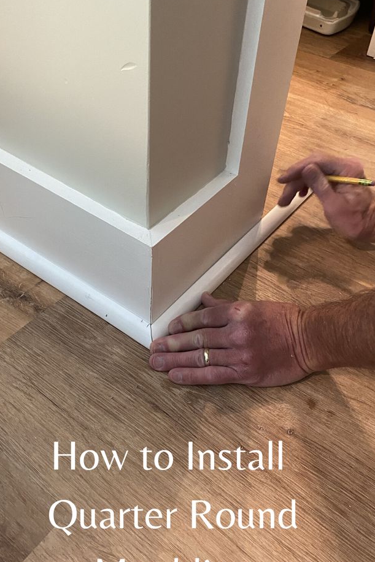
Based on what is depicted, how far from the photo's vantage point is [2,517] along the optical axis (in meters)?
0.56

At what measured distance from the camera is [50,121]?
640 millimetres

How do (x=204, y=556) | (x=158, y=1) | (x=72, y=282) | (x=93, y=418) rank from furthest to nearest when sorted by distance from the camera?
1. (x=72, y=282)
2. (x=93, y=418)
3. (x=204, y=556)
4. (x=158, y=1)

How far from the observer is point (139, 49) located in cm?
49

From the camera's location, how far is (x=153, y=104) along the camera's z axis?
0.52 meters

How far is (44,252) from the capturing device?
2.64 feet

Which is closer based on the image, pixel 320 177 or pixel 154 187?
pixel 154 187

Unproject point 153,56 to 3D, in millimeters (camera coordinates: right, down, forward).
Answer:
(-32, -211, 487)

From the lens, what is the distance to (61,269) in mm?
797

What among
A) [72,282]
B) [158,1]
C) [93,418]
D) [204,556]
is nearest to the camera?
[158,1]

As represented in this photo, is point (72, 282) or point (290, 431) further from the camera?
point (72, 282)

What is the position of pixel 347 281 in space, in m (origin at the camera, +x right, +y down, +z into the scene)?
(0.26, 0.00, 0.85)

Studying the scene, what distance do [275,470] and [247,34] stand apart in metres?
0.52

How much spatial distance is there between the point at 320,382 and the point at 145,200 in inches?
13.5

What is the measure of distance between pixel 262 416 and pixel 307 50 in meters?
1.15

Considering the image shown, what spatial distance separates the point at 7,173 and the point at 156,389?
37cm

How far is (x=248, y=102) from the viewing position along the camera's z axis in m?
0.67

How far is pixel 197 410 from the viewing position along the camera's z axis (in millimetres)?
667

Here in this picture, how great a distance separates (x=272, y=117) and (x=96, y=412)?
48 centimetres

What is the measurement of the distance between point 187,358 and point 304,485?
210mm

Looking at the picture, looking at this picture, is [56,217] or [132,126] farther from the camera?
[56,217]

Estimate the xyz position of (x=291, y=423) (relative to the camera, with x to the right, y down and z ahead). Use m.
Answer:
(0.13, 0.18, 0.66)

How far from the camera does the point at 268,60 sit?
0.66 metres
